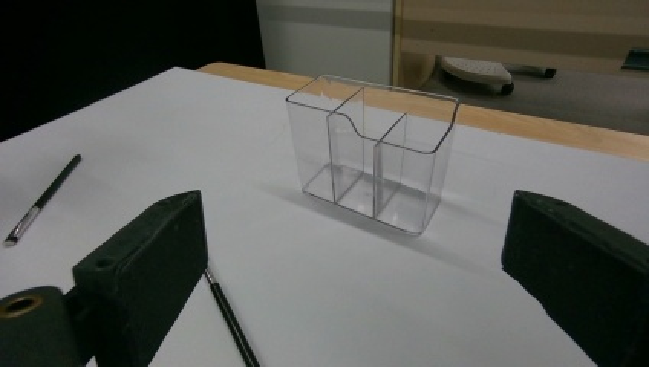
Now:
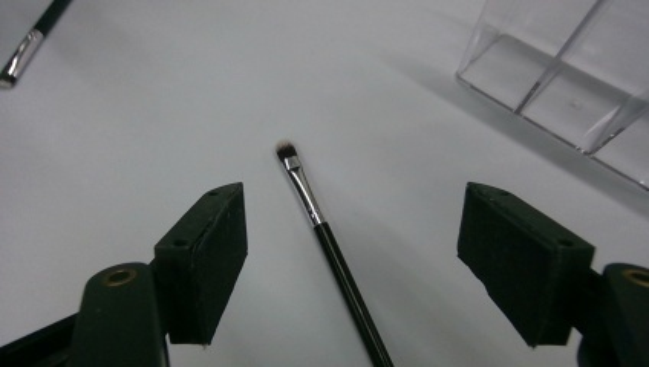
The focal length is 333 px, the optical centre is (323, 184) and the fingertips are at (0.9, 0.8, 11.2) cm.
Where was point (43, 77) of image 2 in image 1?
[37, 234]
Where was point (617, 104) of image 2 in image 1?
[387, 189]
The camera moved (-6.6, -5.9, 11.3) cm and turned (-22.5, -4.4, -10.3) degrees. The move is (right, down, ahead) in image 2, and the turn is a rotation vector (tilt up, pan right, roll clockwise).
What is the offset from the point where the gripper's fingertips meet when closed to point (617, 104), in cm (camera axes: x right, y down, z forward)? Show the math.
In image 1: (387, 189)
Lens distortion: small
Corrected for the turn = (387, 189) rotated by (22.5, 4.4, 10.3) degrees = (430, 67)
Disparity in x = 430 − 617 = -187 px
Pixels from centre = 430 − 323 = 107 px
Depth = (focal length × move right − pixels from centre × move ahead) ÷ disparity = (333 × (-6.6) − 107 × 11.3) ÷ (-187) = (-2197.8 − 1209.1) ÷ (-187) = -3406.9 ÷ (-187) = 18.2 cm
Right of the camera ≈ 16.3 cm
Down from the camera ≈ -4.4 cm
Offset = (right, down, depth) − fingertips = (16.3, -4.4, 18.2) − (0.9, 0.8, 11.2) = (15.4, -5.2, 7.0) cm
Between the fingers? no
